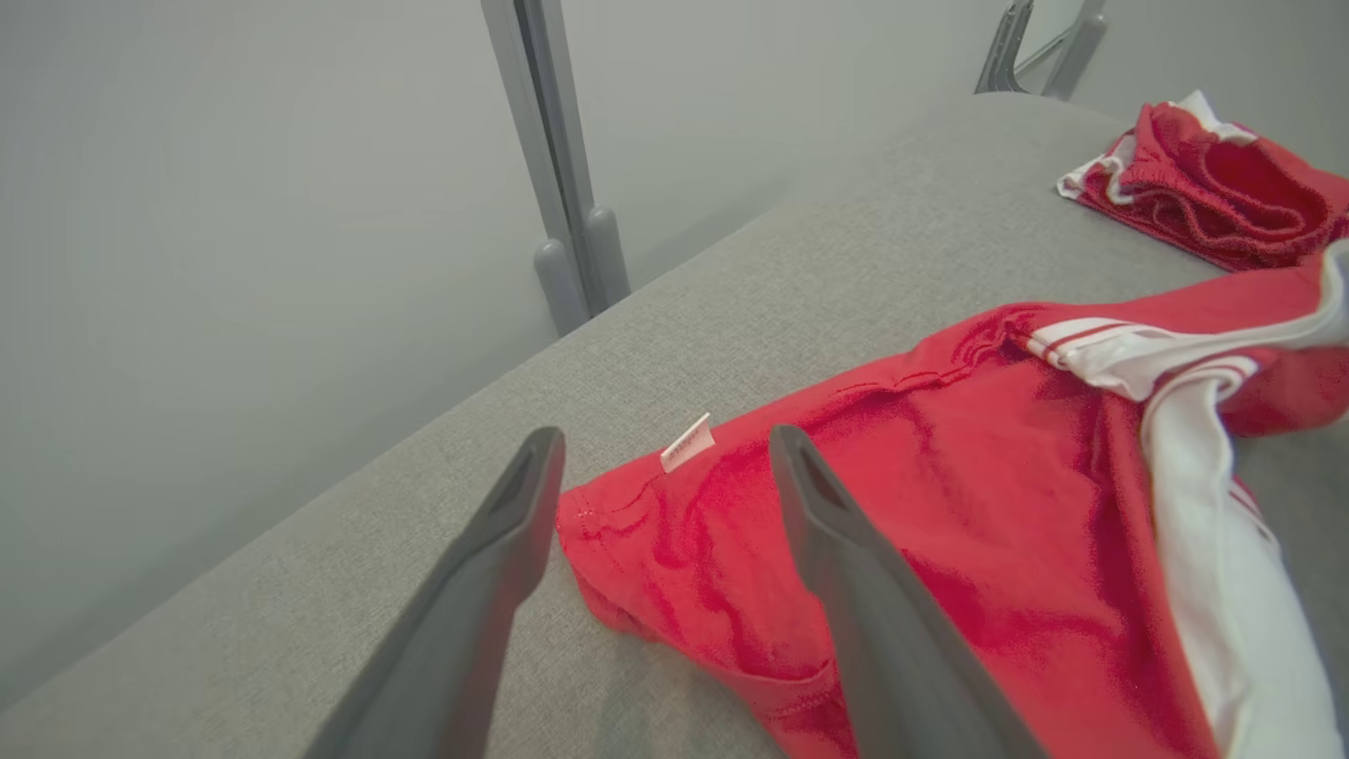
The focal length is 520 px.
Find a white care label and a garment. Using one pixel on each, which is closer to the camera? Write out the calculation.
White care label: pixel (696, 441), depth ≈ 22.3 cm
Garment: pixel (1023, 446), depth ≈ 19.4 cm
Compare the depths: 19.4 < 22.3
Closer: garment
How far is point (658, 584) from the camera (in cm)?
19.5
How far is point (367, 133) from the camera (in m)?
0.371
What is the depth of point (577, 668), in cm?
19.1
